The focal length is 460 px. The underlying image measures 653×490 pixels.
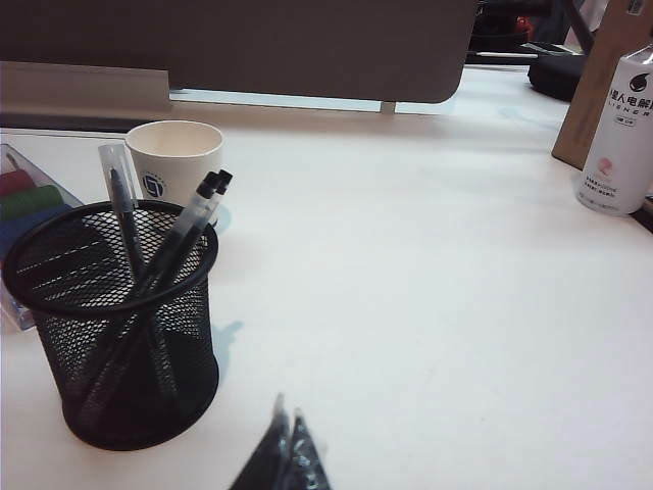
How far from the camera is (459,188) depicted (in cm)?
52.5

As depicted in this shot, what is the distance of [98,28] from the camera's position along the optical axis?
2.010 feet

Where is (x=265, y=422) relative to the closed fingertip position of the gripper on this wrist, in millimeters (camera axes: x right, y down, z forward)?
(-28, 61, 161)

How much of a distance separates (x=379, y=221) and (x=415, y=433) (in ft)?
0.755

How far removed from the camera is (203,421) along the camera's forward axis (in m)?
0.254

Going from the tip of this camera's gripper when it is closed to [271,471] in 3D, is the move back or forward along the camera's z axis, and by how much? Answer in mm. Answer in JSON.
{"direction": "back", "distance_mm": 18}

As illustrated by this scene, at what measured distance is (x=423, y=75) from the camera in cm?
68.6

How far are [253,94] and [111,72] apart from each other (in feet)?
0.665

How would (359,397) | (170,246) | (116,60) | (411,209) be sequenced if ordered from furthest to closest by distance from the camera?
(116,60), (411,209), (359,397), (170,246)

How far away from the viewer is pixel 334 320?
0.329 m

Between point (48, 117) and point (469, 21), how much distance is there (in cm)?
57.5

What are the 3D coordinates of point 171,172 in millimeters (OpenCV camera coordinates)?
(-117, -52, 338)

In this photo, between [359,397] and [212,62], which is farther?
[212,62]

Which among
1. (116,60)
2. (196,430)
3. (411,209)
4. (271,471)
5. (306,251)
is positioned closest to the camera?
(271,471)

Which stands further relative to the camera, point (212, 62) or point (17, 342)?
point (212, 62)

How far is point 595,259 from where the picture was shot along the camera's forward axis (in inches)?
16.69

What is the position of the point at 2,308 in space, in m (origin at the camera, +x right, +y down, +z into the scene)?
(-0.220, 0.043, 0.310)

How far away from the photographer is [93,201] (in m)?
0.435

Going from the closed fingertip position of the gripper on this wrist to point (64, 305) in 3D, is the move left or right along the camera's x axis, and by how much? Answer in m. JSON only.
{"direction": "left", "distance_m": 0.095}

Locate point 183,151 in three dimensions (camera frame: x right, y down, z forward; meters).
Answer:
(-0.125, -0.077, 0.389)

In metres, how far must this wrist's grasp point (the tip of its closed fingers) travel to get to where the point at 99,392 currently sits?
0.157

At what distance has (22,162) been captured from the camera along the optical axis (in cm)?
40.4

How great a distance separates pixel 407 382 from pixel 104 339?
17.6 centimetres

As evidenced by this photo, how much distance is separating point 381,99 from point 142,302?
1.938 feet

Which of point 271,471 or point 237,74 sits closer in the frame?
point 271,471

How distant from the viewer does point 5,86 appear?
24.16 inches

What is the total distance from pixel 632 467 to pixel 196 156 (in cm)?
33.1
